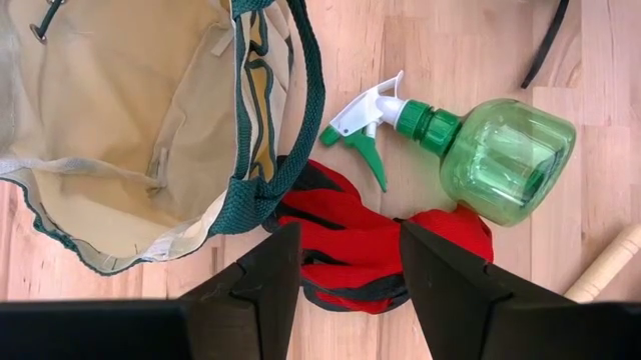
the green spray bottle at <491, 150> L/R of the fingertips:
right
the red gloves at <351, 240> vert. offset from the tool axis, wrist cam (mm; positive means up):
-61
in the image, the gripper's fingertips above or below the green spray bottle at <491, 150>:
below
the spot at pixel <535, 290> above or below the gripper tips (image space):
below
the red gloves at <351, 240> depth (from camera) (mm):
230
